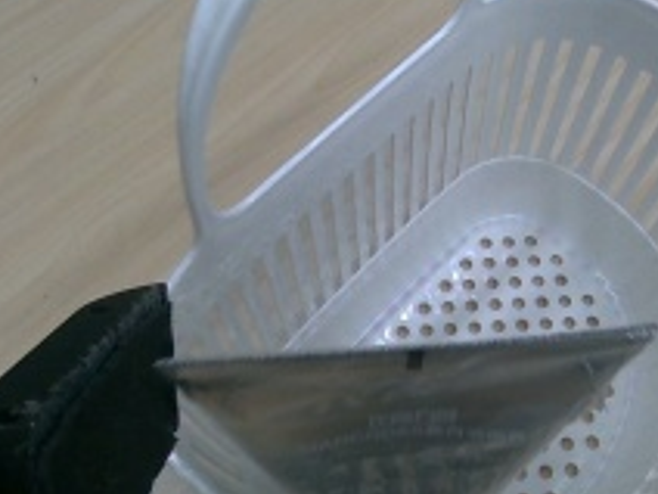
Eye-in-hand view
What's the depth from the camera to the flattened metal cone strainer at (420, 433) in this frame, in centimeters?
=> It's 9.7 cm away.
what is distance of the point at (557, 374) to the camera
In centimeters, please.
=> The depth is 8.5 cm.
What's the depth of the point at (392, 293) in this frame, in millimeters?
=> Roughly 234 mm from the viewpoint.
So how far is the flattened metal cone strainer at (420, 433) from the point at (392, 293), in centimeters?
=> 13.7 cm
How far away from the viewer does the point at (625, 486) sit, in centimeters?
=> I'd say 18.8 cm.
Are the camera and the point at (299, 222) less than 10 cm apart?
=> no
